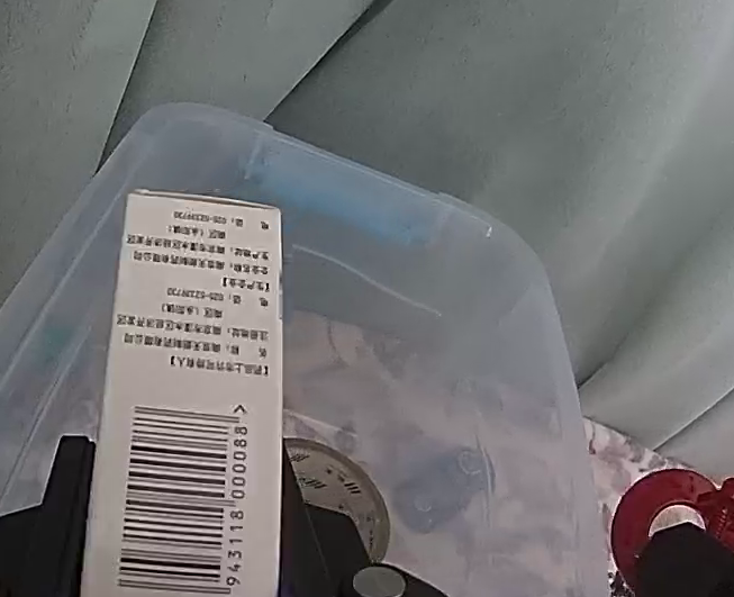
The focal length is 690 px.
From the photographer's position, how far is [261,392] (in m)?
0.090

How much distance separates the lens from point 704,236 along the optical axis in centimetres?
41.6

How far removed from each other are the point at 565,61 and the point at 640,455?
1.119 ft

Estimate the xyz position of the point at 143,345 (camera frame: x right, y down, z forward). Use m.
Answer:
(-0.029, 0.006, 0.088)

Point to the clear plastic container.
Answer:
(561, 361)

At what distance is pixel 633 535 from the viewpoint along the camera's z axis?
13.5 centimetres

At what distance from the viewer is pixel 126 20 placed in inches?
10.03

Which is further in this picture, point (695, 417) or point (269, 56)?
point (695, 417)

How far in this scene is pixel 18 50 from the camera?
214mm

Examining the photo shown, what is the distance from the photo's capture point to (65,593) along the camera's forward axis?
7.3cm

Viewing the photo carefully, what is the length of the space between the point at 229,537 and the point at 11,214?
0.248 metres

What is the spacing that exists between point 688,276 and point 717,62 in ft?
0.489

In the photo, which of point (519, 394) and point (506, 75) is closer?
point (519, 394)

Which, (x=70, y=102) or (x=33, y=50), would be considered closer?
(x=33, y=50)

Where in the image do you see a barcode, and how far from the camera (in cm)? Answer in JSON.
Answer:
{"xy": [180, 503], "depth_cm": 8.0}

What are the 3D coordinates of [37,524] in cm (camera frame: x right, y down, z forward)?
(-4.1, 3.0, 7.8)

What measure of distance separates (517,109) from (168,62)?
0.187 metres

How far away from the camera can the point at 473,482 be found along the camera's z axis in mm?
450

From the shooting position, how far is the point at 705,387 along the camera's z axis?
19.06 inches
